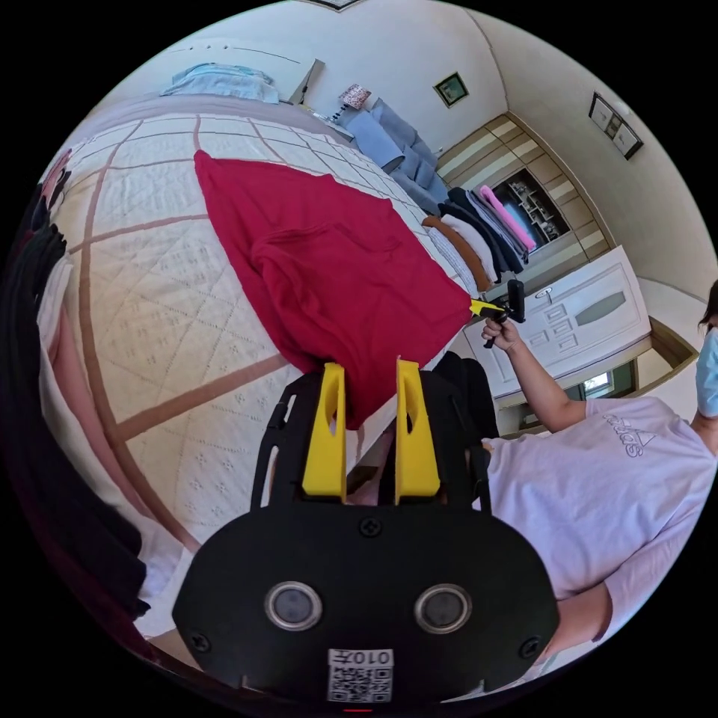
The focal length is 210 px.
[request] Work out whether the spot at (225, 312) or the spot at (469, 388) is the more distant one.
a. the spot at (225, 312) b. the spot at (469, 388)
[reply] b
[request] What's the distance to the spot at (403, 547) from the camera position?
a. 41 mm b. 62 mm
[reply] a
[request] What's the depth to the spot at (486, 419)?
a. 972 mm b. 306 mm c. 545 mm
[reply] c
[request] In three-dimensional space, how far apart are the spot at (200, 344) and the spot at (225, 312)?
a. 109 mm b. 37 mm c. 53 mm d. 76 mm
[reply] b
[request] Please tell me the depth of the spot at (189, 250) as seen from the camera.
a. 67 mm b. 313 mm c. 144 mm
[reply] c
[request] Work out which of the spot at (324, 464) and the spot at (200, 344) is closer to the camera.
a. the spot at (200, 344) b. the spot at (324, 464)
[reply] b
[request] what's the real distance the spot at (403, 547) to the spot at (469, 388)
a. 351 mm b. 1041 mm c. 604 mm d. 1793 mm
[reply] c
